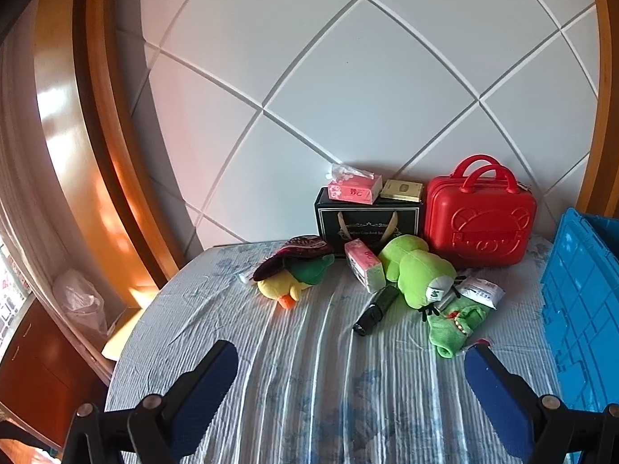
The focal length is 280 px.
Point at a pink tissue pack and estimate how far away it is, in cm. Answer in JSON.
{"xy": [365, 265], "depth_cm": 64.9}
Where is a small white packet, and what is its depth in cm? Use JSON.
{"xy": [477, 290], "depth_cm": 60.2}
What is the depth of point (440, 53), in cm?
53.1
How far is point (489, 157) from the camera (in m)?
0.606
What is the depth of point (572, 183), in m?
0.725
